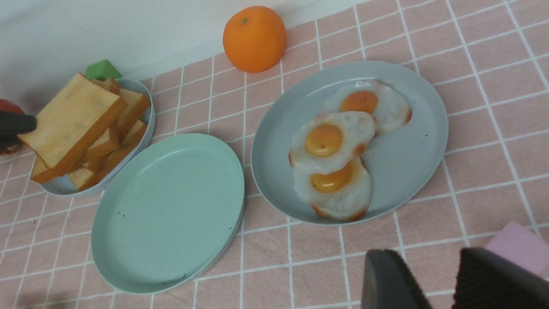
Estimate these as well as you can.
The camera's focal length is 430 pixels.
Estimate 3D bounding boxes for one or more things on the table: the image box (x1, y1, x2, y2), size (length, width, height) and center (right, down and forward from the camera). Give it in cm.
1. gray plate: [251, 61, 448, 225]; [18.4, 17.2, 1.5]; [6.6, -1.5, 42.4] cm
2. mint green plate: [91, 134, 245, 293]; [17.5, 17.2, 1.6]; [-11.5, 5.9, 45.7] cm

